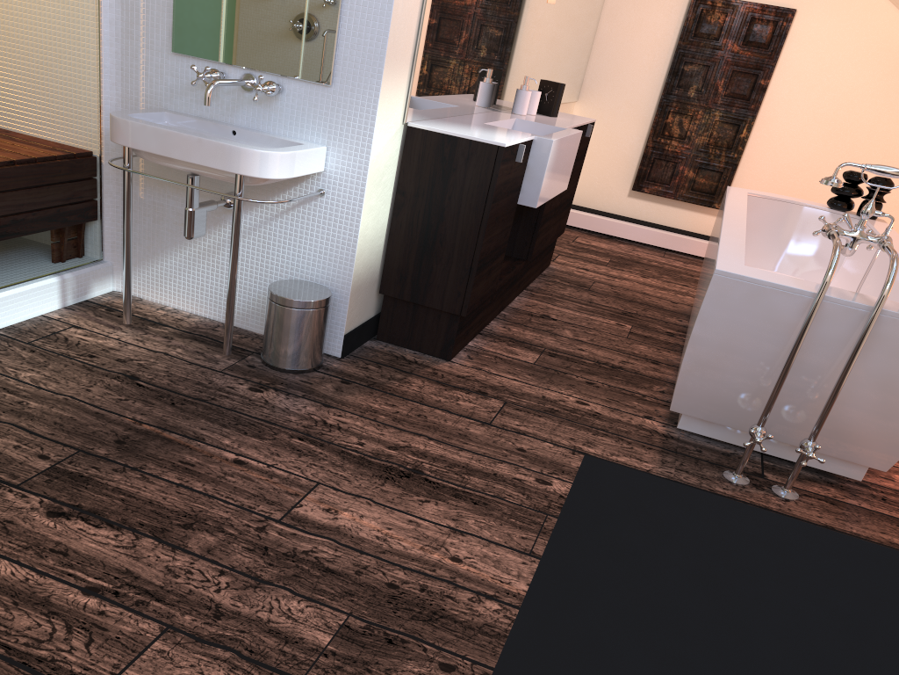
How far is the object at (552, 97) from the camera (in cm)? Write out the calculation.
Opposite edges: (553, 81), (545, 115)
Real span ≈ 17.8 cm
Span in the image = √((553 - 545)² + (115 - 81)²) = 35 px
Focal length ≈ 780 px
Depth = focal length · real span / span in the image = 780 · 17.8 / 35 = 396.7 cm
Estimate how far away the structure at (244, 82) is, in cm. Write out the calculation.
Opposite edges: (191, 81), (279, 92)
Real span ≈ 28.4 cm
Span in the image = √((279 - 191)² + (92 - 81)²) = 89 px
Depth = focal length · real span / span in the image = 780 · 28.4 / 89 = 248.9 cm
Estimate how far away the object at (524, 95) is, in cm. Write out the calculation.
Opposite edges: (528, 76), (519, 115)
Real span ≈ 19.0 cm
Span in the image = √((528 - 519)² + (115 - 76)²) = 40 px
Depth = focal length · real span / span in the image = 780 · 19.0 / 40 = 370.5 cm
